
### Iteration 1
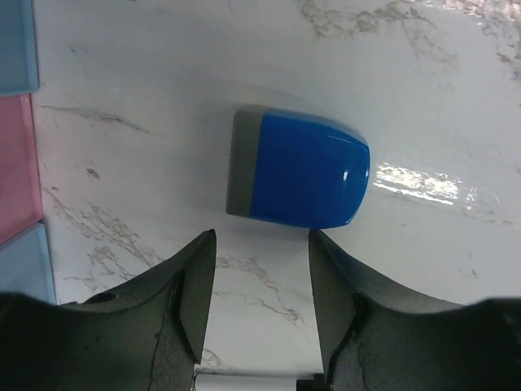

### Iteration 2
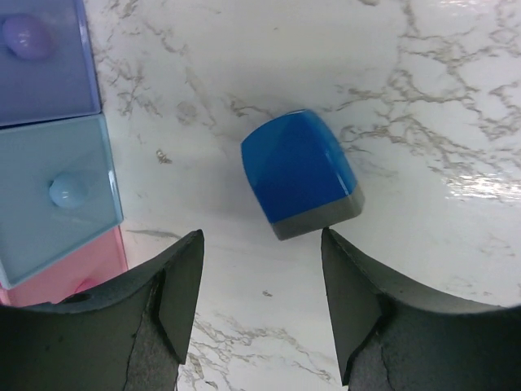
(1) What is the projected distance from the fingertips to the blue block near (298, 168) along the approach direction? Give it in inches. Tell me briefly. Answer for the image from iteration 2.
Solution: 0.6 inches.
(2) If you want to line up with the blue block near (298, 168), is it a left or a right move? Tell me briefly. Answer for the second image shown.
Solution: Right, that's it.
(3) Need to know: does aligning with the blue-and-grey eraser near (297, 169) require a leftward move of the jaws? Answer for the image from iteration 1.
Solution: No
